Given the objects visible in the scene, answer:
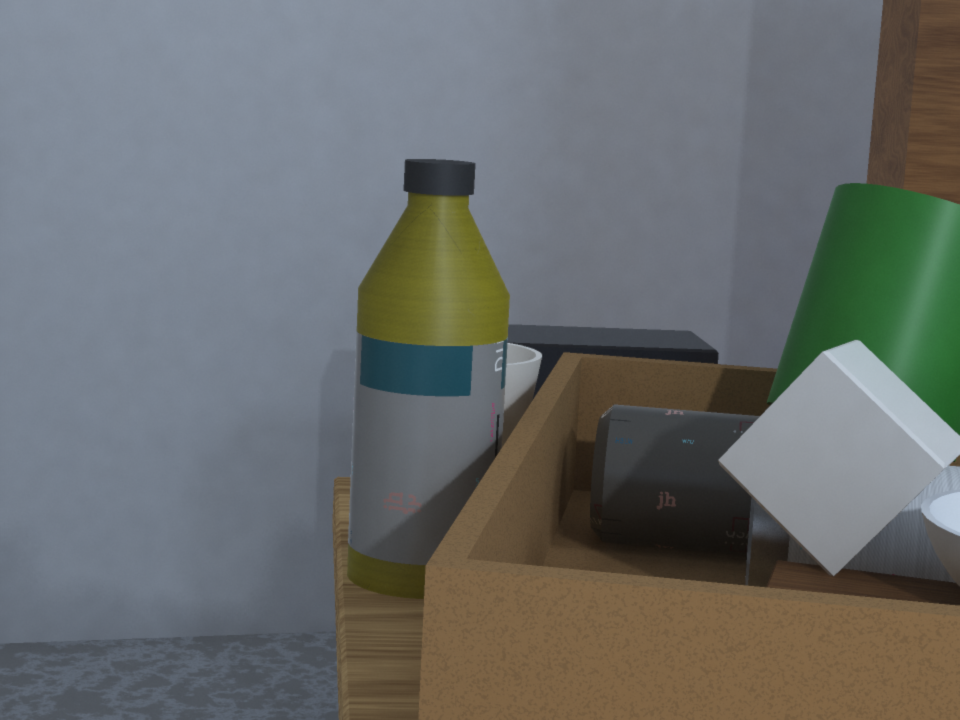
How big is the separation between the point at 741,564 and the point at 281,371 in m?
2.499

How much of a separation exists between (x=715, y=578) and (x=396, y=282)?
0.653 ft

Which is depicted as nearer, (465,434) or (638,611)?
(638,611)

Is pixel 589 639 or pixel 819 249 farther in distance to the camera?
pixel 819 249

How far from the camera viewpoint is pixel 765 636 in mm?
497

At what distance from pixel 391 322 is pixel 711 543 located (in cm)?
19.2

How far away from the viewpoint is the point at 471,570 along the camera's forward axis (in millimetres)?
507

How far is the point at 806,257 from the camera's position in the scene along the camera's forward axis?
345.9 cm

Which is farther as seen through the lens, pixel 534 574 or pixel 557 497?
pixel 557 497

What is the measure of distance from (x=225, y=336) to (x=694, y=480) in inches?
98.13

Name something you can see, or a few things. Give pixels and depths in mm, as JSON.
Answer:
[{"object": "bottle", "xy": [424, 380], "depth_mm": 698}]

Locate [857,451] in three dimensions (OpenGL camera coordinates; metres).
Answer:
(0.138, -0.033, -0.617)

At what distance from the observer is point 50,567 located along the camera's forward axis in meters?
3.184

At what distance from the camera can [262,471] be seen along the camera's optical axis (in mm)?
3253

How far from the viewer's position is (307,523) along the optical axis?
3.295 metres

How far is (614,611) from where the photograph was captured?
0.503m

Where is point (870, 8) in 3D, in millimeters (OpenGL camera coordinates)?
(785, 707, -3395)

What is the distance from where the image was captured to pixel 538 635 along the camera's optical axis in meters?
0.508
